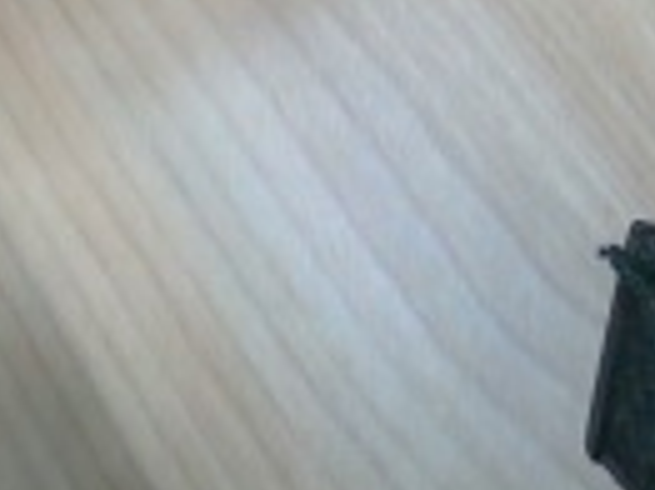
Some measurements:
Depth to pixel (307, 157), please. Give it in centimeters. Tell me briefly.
From the viewpoint of this photo, pixel (307, 157) is 17.1cm away.
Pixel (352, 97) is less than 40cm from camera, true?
Yes
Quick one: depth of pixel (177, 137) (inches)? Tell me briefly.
In this image, the depth of pixel (177, 137) is roughly 6.7in.
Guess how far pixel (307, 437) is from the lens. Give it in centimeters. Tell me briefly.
The range from the camera to pixel (307, 437) is 15.3cm.
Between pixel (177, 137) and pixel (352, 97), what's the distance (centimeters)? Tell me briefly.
The distance from pixel (177, 137) to pixel (352, 97) is 2.8cm.
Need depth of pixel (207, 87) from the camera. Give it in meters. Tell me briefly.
From the viewpoint of this photo, pixel (207, 87) is 0.174m away.
